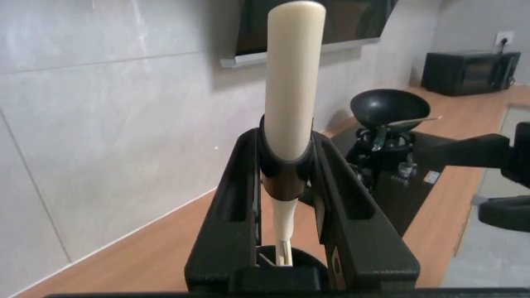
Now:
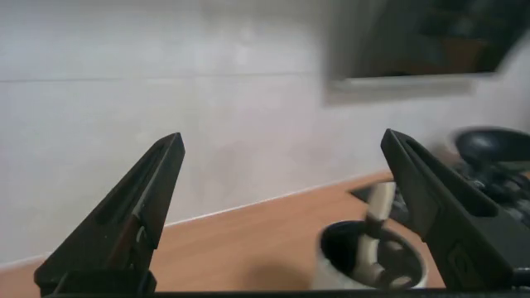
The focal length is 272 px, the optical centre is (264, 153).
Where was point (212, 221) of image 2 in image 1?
[89, 264]
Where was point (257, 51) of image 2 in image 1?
[103, 29]
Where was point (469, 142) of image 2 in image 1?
[364, 107]
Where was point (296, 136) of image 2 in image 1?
[186, 132]
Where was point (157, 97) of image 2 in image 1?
out of view
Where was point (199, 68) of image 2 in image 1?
[3, 60]
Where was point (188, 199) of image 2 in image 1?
[45, 246]
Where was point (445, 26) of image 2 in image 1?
out of view
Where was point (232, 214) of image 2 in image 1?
[118, 246]
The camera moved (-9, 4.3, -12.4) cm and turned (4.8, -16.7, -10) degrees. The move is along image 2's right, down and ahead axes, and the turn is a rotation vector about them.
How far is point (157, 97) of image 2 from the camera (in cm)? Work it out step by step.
Same point in image 1: out of view, so can't triangulate
Estimated depth: about 65.2 cm
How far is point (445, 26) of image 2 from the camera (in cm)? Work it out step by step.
Same point in image 1: out of view, so can't triangulate
Estimated depth: about 81.9 cm
